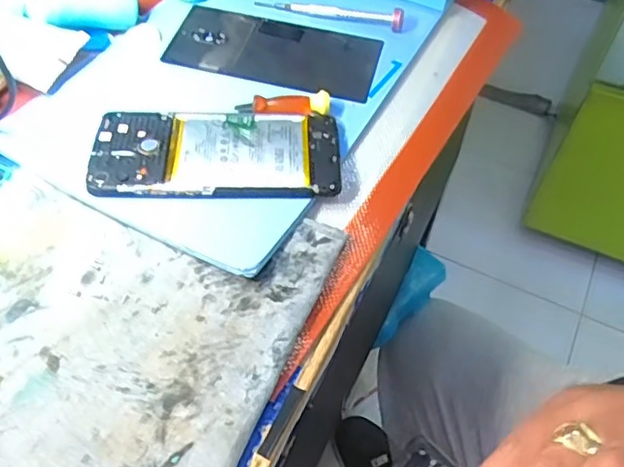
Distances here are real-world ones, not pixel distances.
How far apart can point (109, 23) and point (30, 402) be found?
0.295 meters

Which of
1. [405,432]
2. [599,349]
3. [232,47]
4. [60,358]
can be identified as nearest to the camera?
[60,358]

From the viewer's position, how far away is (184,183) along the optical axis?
1.193ft

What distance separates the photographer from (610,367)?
1162 millimetres

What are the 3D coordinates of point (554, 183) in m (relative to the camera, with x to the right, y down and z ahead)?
(0.494, -0.102, 1.184)

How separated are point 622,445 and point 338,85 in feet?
1.047

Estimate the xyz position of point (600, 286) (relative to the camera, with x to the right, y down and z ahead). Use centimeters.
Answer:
(61.8, 11.3, 124.6)

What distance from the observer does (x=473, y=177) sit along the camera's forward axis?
141.6 centimetres

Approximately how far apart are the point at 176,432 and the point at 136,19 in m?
0.328

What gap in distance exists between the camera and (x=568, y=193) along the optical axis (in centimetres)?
119.2

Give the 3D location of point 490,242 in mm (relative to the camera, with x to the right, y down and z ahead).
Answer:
(405, 19, 1320)

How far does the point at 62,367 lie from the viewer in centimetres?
31.2

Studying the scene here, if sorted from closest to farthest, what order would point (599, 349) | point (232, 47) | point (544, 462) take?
point (544, 462), point (232, 47), point (599, 349)

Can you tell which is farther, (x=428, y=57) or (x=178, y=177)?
(x=428, y=57)

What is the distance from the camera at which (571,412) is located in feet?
0.724

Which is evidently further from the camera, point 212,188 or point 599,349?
point 599,349

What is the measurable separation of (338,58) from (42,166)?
22.8cm

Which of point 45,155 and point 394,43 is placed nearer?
point 45,155

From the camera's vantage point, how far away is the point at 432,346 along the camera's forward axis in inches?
22.91

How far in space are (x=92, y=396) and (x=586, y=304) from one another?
116.7 cm

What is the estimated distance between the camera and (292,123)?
39.6 cm

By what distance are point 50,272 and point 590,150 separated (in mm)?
1018

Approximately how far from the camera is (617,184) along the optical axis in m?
1.127
